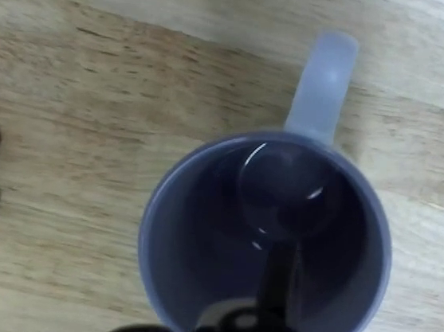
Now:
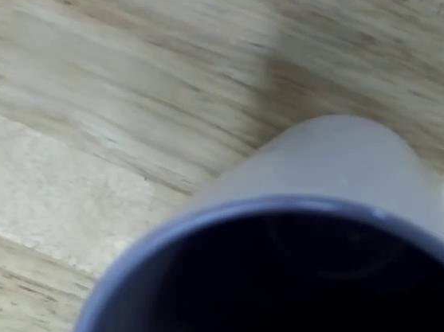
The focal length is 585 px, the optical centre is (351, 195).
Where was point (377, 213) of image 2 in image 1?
moved
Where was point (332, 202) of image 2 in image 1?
moved
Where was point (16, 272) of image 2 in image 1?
out of view
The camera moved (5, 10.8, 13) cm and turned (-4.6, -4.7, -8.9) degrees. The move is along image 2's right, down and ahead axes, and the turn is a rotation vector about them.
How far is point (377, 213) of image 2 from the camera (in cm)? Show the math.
Match in image 1: it moved, so can't triangulate
Estimated depth ≈ 9.4 cm
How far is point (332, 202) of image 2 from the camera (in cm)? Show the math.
Match in image 1: it moved, so can't triangulate
Estimated depth ≈ 9.4 cm
